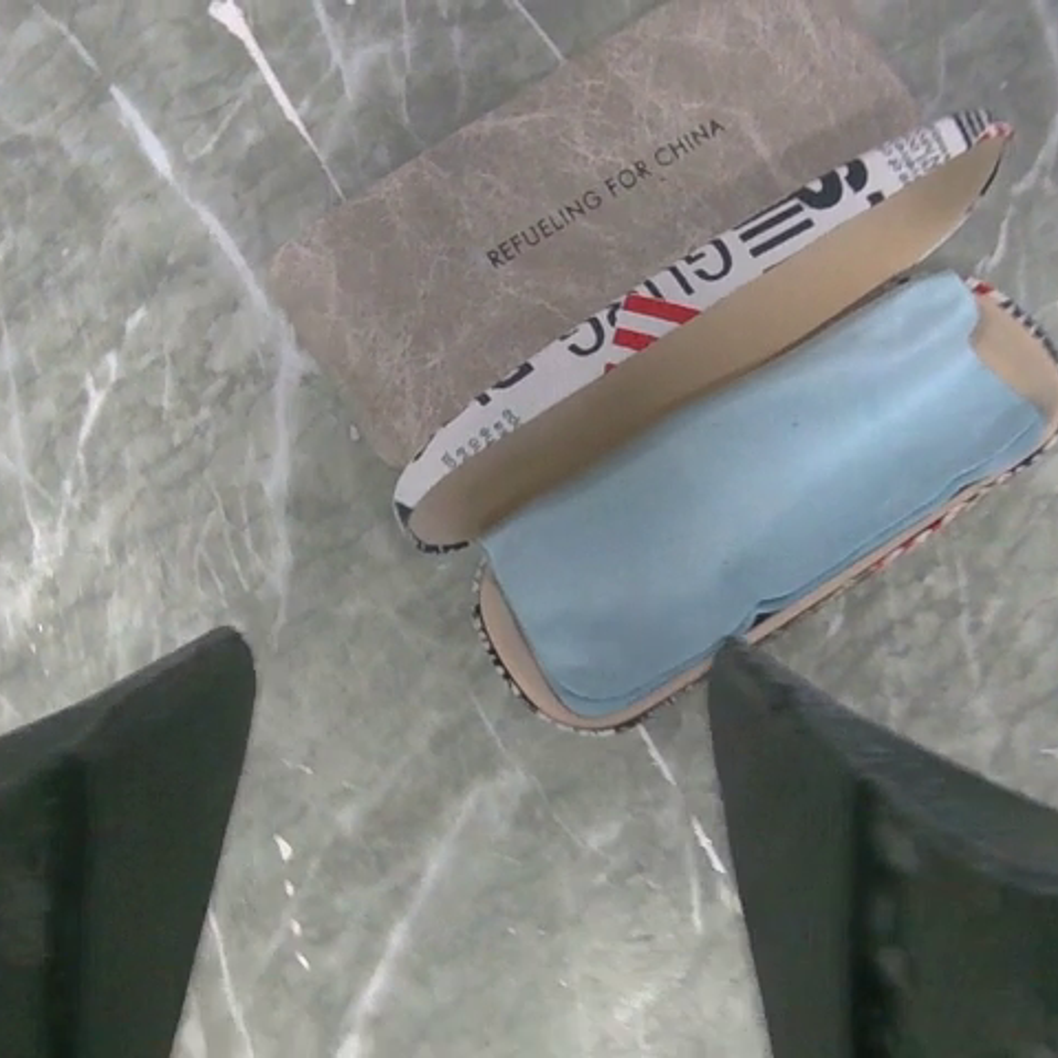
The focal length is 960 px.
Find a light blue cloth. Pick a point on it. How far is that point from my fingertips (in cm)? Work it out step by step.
Where the fingertips would meet: at (476, 647), depth ≈ 14.9 cm
Light blue cloth: at (794, 472), depth ≈ 24.5 cm
Forward = object depth − fingertip depth = 24.5 − 14.9 = 9.6 cm
Right of the fingertips ≈ 7.8 cm
Down from the fingertips ≈ -3.3 cm
Straight-line distance = √(forward² + right² + down²) = √(9.6² + 7.8² + (-3.3)²) = 12.8 cm
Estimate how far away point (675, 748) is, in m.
0.258
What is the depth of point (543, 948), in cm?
25.6
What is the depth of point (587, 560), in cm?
24.4
